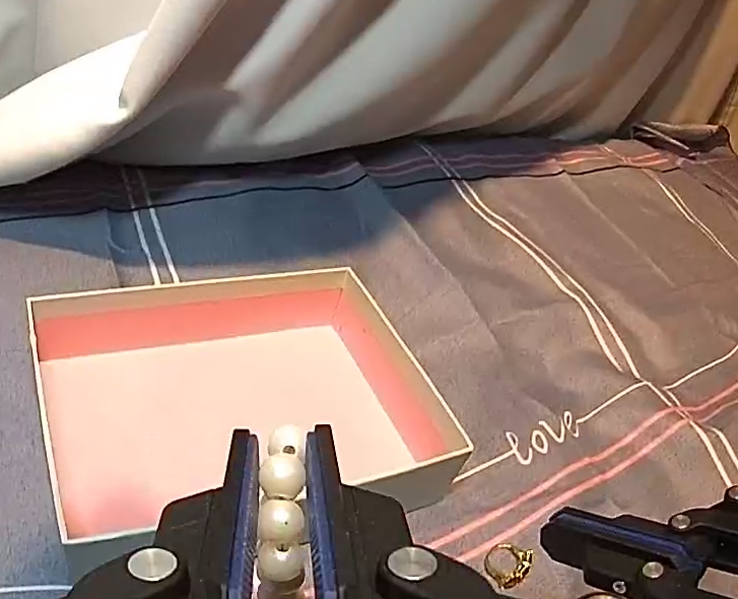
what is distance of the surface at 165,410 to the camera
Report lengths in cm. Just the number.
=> 32.7
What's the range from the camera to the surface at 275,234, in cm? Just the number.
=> 46.8
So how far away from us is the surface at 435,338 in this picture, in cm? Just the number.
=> 42.4
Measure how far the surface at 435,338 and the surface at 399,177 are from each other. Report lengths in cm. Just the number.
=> 20.9
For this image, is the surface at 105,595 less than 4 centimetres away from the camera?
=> no
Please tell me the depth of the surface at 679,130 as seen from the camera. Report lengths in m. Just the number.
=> 0.865
